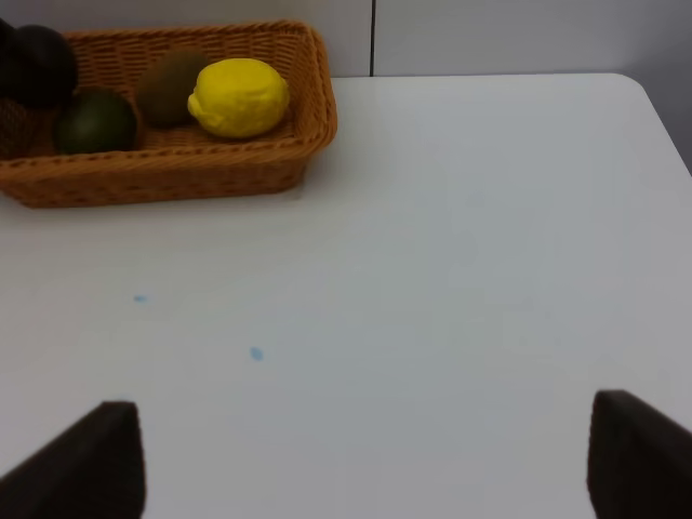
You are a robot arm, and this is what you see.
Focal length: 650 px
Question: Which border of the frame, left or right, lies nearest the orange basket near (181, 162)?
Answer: left

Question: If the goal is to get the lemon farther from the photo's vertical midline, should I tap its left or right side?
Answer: right

